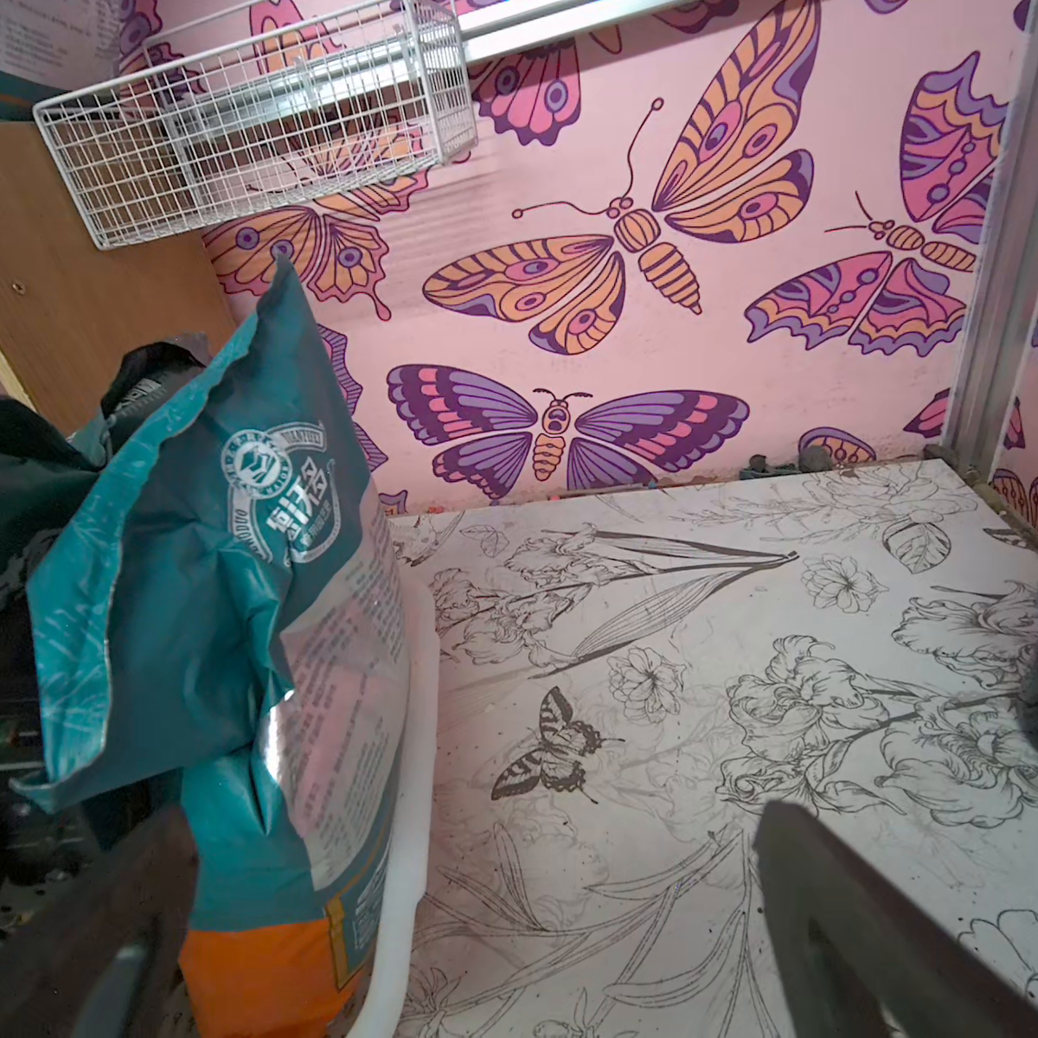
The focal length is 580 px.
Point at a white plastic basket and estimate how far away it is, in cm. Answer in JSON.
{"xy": [329, 105], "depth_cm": 50.2}
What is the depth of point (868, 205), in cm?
50.2
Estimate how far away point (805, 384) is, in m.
0.58
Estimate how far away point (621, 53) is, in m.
0.47
